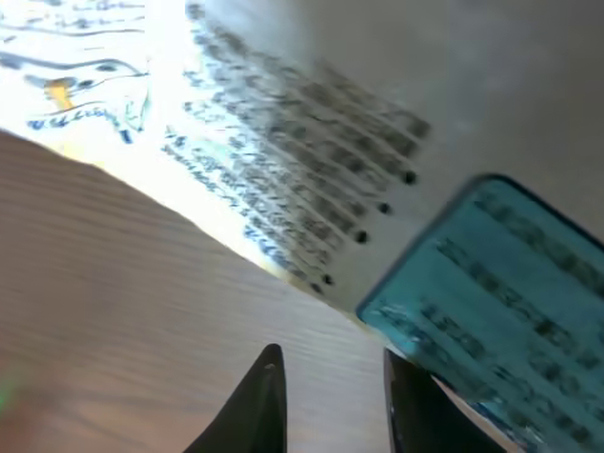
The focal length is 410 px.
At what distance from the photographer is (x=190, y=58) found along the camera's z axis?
0.278 feet

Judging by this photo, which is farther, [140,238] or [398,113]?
[140,238]

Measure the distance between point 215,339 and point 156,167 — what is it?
71 mm

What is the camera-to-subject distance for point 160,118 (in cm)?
9.6

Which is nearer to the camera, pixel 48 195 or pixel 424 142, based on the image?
pixel 424 142

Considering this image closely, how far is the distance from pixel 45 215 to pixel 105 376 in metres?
0.093

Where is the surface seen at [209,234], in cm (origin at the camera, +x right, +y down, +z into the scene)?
(-2.6, 0.2, 11.6)

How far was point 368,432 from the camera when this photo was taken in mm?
165

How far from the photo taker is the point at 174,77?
0.088 metres

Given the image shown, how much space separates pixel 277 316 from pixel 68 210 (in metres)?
0.070

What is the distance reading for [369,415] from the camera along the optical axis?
6.18 inches

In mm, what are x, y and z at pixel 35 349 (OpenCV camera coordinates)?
(-118, 54, 186)

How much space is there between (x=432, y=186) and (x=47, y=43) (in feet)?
0.293

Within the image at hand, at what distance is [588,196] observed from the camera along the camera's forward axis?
8.3 centimetres

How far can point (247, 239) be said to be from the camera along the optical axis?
0.368 feet

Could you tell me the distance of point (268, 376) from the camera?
0.075 m

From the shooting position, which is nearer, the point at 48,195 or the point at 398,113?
the point at 398,113

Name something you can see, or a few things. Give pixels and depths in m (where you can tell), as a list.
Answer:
- teal packet (553,308)
- printed packet (288,139): 0.091 m
